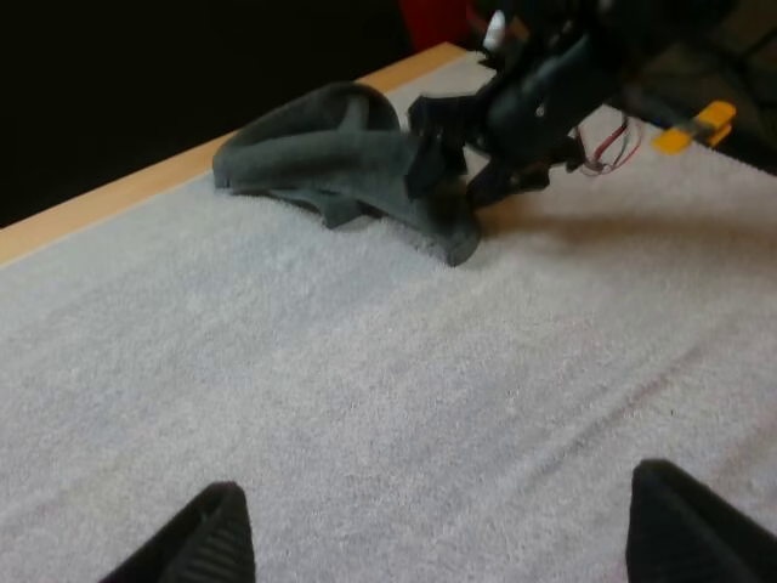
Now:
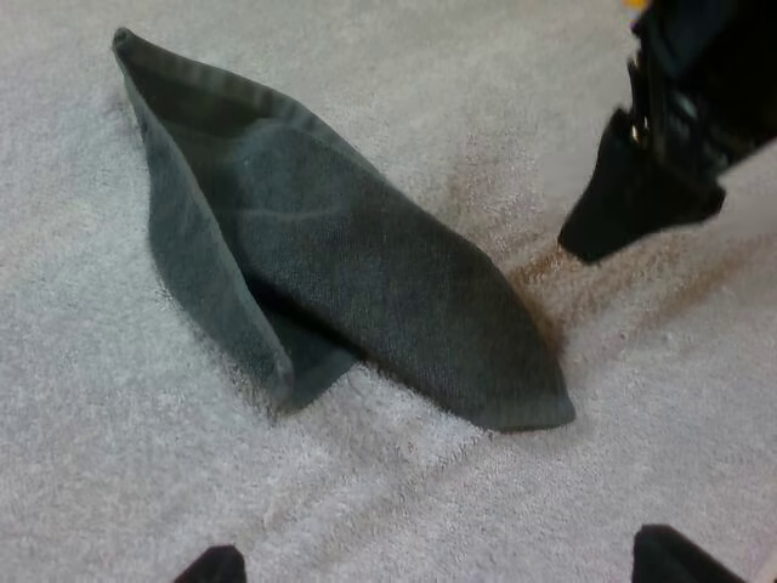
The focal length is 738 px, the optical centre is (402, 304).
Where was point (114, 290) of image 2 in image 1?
hidden
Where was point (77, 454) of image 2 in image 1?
out of view
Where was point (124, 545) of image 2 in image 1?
out of view
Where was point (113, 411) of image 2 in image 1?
out of view
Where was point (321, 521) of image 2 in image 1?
out of view
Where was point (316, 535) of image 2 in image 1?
out of view
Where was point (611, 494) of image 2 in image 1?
out of view
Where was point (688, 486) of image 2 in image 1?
out of view
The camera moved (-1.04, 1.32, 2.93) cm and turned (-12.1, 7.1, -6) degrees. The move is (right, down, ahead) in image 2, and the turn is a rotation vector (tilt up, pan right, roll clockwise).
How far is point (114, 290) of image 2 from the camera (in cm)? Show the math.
Same point in image 1: hidden, so can't triangulate
Estimated depth ≈ 33.3 cm
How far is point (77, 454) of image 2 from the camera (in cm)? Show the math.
Same point in image 1: out of view, so can't triangulate
Estimated depth ≈ 29.1 cm
